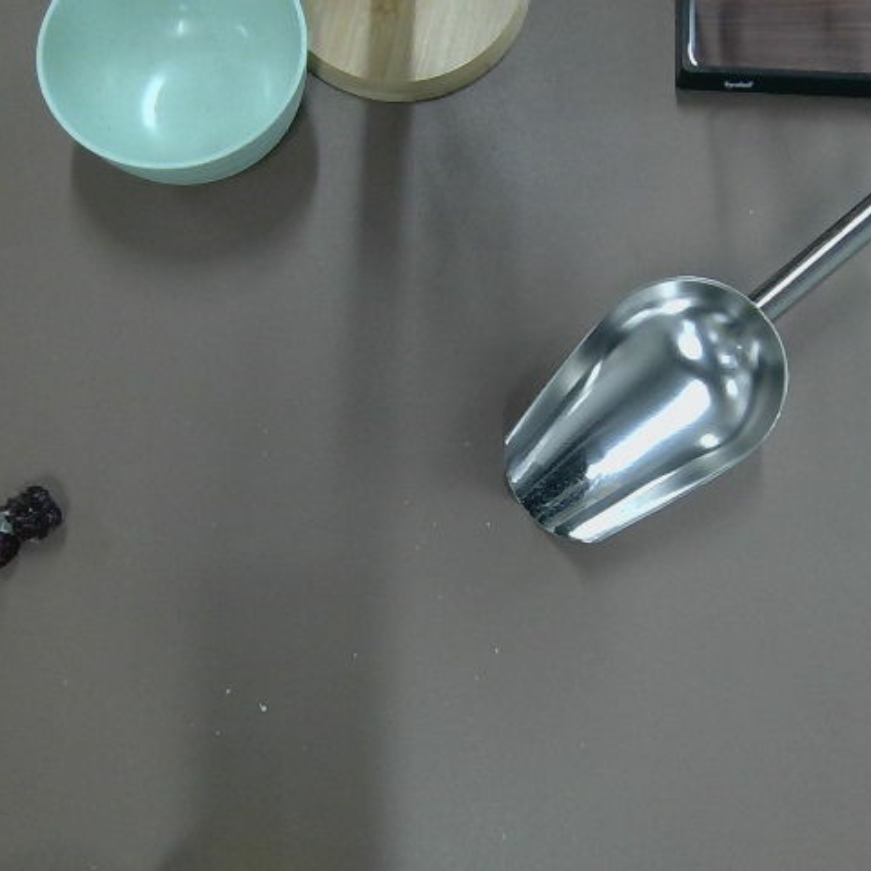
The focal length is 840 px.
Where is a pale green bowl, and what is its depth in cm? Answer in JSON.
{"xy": [180, 91], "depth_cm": 46.6}
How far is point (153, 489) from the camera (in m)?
0.433
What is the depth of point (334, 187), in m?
0.465
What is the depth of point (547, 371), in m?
0.447
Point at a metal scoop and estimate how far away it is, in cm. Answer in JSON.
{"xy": [668, 394], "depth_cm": 42.1}
